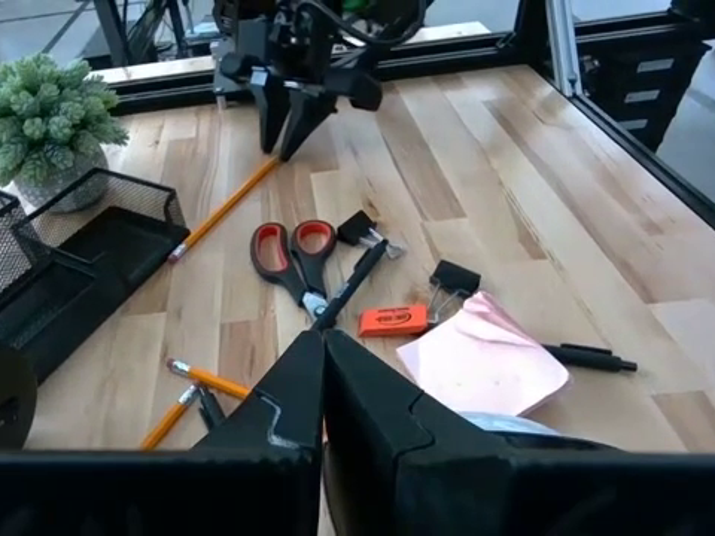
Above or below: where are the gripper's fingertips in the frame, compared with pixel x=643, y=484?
above
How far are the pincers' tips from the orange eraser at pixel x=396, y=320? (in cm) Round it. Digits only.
24
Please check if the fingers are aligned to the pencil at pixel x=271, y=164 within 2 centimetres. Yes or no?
no
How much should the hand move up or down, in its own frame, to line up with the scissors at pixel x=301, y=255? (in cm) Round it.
down by 7
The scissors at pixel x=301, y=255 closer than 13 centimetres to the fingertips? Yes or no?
no
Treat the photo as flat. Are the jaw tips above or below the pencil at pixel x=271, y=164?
below
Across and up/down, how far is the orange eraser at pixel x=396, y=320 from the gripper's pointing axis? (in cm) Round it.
right by 7 / down by 9
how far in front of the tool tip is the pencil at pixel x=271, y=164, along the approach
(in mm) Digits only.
432
